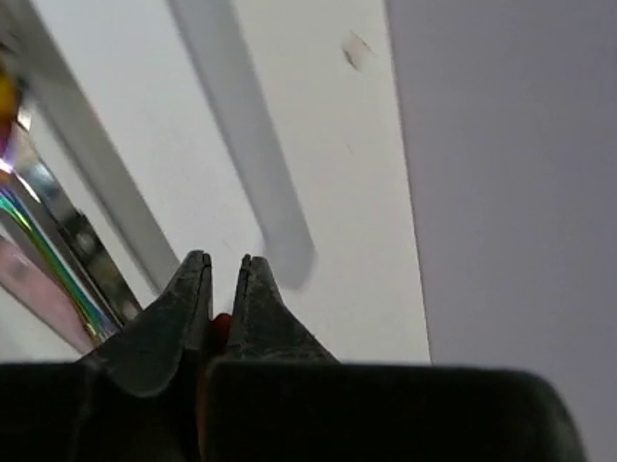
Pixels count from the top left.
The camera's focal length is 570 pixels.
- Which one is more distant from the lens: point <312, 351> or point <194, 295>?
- point <194, 295>
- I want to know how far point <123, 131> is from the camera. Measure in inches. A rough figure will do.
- 10 in
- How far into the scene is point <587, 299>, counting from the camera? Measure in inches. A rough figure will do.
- 21 in
